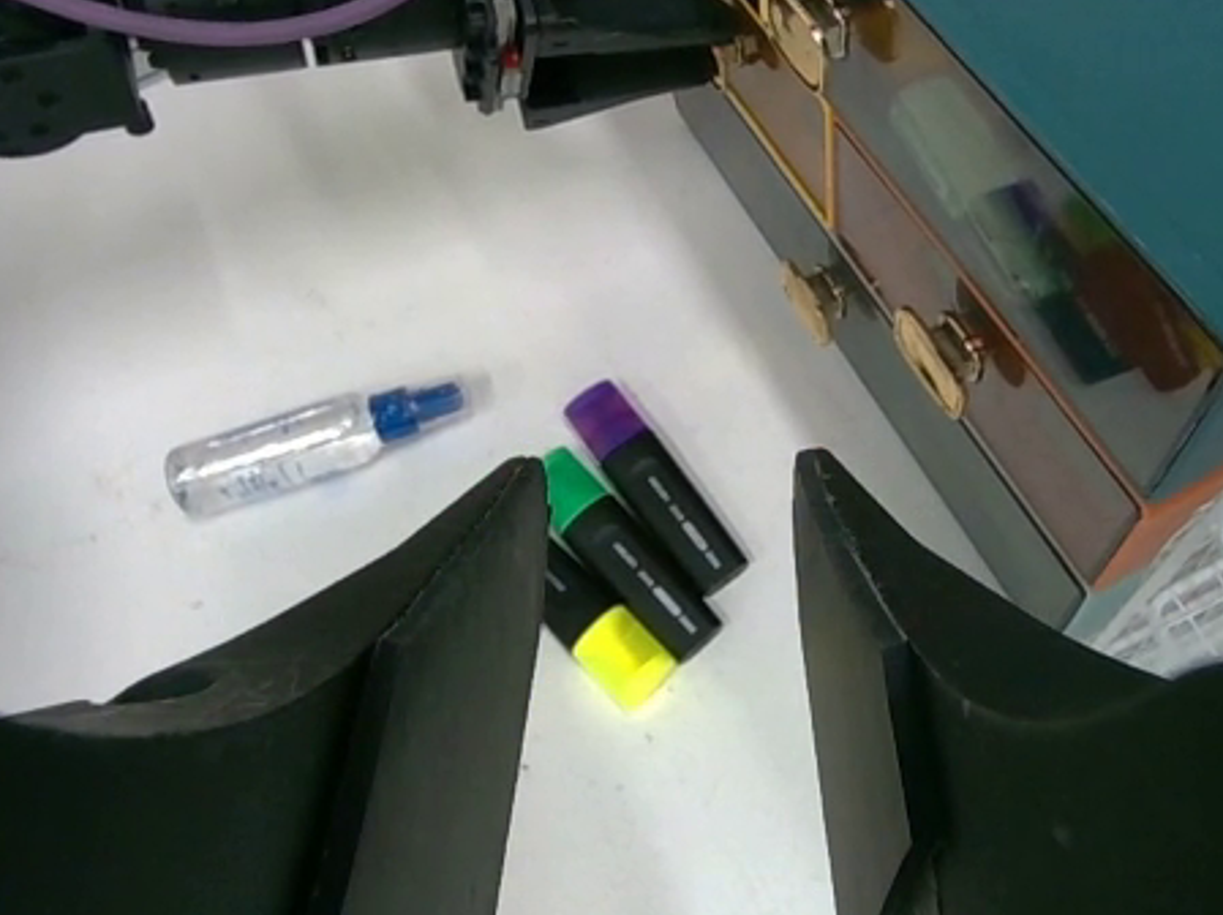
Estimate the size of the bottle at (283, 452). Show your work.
Actual span ≈ 13.1 cm
Opposite edges: (169, 489), (465, 395)
Apparent span = √((465 - 169)² + (489 - 395)²) = 311 px
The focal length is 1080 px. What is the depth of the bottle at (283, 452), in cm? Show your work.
Depth = focal length × actual span / apparent span = 1080 × 13.1 / 311 = 45.5 cm
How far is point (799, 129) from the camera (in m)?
0.399
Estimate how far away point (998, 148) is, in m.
0.265
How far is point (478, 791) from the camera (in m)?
0.101
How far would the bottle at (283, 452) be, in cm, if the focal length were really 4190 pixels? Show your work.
Depth = focal length × actual span / apparent span = 4190 × 13.1 / 311 = 176.5 cm
